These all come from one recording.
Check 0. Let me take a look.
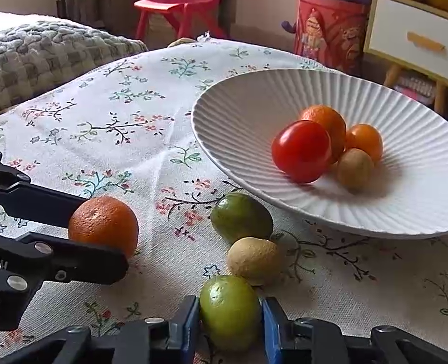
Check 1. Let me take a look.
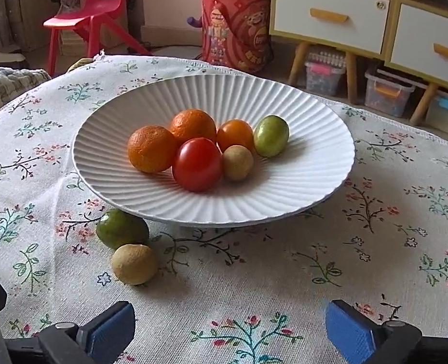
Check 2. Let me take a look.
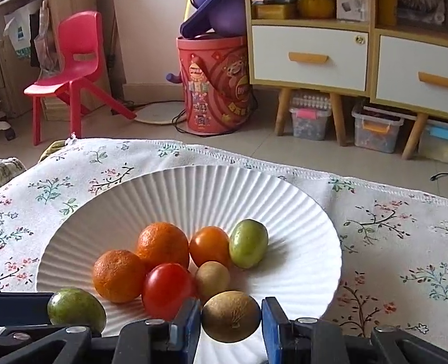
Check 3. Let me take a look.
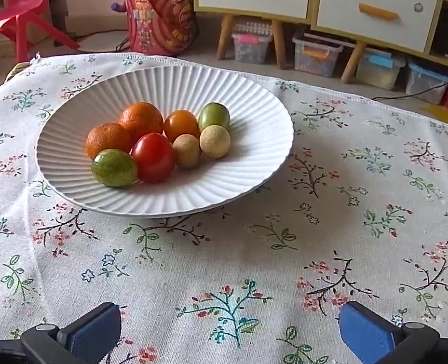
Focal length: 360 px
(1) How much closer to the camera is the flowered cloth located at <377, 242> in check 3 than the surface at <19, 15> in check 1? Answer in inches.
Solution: 53.7
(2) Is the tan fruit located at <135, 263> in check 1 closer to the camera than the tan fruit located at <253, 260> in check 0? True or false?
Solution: false
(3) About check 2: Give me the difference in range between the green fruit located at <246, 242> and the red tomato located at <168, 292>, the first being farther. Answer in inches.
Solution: 1.3
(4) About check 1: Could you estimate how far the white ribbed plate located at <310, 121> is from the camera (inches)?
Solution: 11.5
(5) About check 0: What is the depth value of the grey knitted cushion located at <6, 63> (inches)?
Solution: 13.6
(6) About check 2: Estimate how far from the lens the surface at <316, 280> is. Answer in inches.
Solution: 8.1
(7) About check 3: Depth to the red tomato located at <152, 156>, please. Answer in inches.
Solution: 10.2
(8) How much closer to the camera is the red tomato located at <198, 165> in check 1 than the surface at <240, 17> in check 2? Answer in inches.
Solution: 32.8
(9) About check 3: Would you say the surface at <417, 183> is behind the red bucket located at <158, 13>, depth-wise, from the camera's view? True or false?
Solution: false
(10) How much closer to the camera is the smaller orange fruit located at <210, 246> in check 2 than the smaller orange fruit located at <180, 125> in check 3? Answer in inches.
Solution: 2.0
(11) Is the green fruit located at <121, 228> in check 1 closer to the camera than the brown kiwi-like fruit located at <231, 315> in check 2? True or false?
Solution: false
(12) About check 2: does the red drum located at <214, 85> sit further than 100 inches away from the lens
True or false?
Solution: false
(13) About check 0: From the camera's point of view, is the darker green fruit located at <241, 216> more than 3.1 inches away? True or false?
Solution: true
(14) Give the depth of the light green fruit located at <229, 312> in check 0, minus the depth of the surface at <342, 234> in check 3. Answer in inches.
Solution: -5.0
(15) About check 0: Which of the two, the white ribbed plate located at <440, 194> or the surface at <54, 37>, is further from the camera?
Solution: surface at <54, 37>
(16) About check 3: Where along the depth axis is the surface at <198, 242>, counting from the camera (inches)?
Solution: 9.5
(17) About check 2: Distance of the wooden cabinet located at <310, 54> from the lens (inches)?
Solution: 39.6
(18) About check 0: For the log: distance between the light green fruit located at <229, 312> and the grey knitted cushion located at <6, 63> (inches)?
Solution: 15.3
